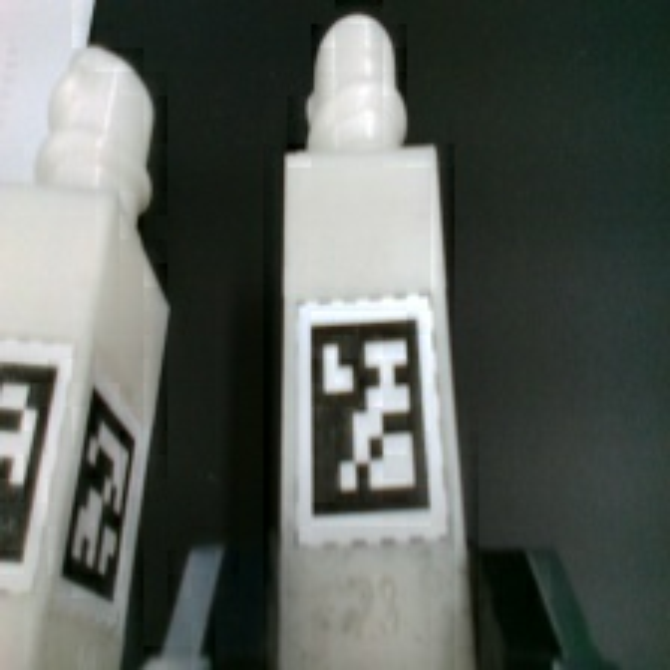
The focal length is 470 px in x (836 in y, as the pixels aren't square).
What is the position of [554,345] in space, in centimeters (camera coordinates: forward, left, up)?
(11.5, -5.2, -0.2)

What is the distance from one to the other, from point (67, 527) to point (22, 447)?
1.1cm

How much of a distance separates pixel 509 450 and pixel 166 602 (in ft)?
0.258

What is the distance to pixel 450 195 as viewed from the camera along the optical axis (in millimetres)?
124

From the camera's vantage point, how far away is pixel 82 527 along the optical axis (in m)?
0.084

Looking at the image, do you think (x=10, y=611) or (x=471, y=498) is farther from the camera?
(x=471, y=498)

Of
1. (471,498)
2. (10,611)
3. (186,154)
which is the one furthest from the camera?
(186,154)

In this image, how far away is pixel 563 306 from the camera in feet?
0.383

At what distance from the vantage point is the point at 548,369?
113 mm

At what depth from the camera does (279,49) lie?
0.136 m

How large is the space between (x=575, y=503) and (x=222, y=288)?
0.288 ft

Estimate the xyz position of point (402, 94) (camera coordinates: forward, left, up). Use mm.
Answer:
(131, -17, 37)

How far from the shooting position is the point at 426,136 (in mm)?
128

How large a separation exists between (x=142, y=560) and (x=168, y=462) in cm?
1.3

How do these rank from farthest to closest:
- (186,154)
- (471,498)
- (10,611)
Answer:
(186,154) → (471,498) → (10,611)

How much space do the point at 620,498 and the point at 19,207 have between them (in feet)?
0.425

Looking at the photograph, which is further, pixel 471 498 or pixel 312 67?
pixel 312 67

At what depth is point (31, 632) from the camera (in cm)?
7.3

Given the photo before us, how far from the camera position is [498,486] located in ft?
0.351

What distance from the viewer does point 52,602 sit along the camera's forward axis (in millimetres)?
76

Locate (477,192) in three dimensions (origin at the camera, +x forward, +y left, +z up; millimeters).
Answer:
(124, -36, 20)

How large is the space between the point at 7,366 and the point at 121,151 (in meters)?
0.035
